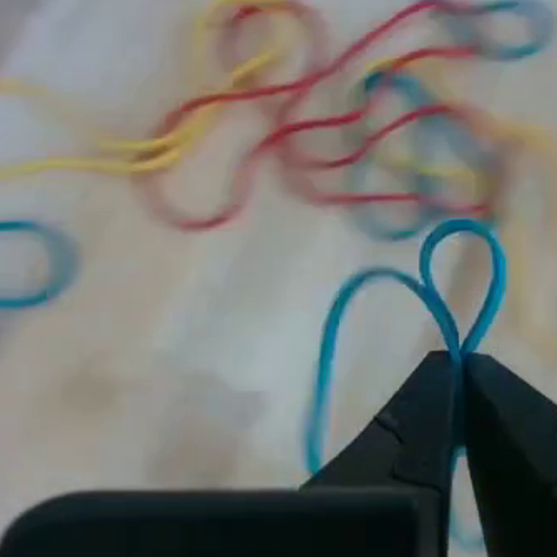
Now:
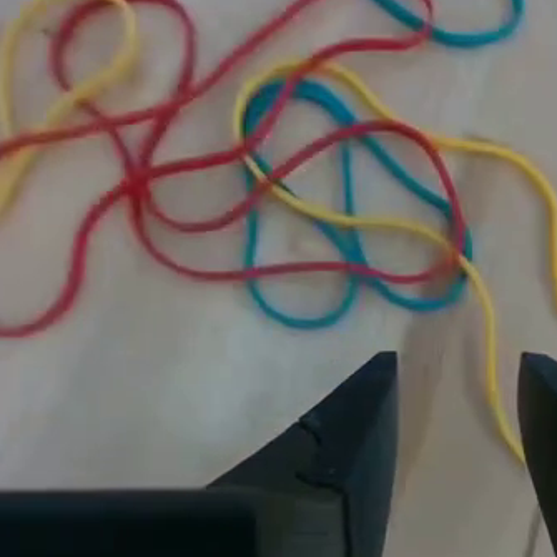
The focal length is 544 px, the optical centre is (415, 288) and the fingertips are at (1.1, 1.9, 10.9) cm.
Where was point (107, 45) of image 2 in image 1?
[261, 38]
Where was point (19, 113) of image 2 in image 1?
[202, 81]
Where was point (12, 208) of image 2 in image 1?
[198, 144]
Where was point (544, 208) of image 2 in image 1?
[554, 173]
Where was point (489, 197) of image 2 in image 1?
[515, 164]
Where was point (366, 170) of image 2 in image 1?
[435, 137]
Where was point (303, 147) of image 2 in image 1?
[394, 119]
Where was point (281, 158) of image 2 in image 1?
[379, 125]
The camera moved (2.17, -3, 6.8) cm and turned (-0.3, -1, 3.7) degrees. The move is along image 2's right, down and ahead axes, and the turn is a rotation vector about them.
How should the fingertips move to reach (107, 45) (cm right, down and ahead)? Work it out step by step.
Same point in image 1: (261, 38)
Lens distortion: small
Without the rotation = (261, 38) rotated by (0.3, 1, -3.7) degrees = (255, 46)
Parallax in x = 255 - 107 = 148 px
Pixels from centre = 255 - 415 = -160 px
Depth = (focal length * move right - pixels from centre * move ahead) / parallax = (544 * 2.17 - (-160) * 6.8) / 148 = (1180.48 - (-1088)) / 148 = 2268.48 / 148 = 15.3 cm
Right of the camera ~ -8.8 cm
Down from the camera ~ -6.9 cm
From the fingertips = (right, down, depth) - fingertips = (-8.8, -6.9, 15.3) - (1.1, 1.9, 10.9) = (-9.9, -8.8, 4.4) cm
Would the fingertips close on that exact spot? no
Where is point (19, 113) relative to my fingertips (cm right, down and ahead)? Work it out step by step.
Same point in image 1: (202, 81)
Lens distortion: small
Without the rotation = (202, 81) rotated by (0.3, 1, -3.7) degrees = (200, 93)
Parallax in x = 200 - 19 = 181 px
Pixels from centre = 200 - 415 = -215 px
Depth = (focal length * move right - pixels from centre * move ahead) / parallax = (544 * 2.17 - (-215) * 6.8) / 181 = (1180.48 - (-1462)) / 181 = 2642.48 / 181 = 14.6 cm
Right of the camera ~ -10.8 cm
Down from the camera ~ -4.8 cm
From the fingertips = (right, down, depth) - fingertips = (-10.8, -4.8, 14.6) - (1.1, 1.9, 10.9) = (-11.9, -6.7, 3.7) cm
Would the fingertips close on that exact spot? no
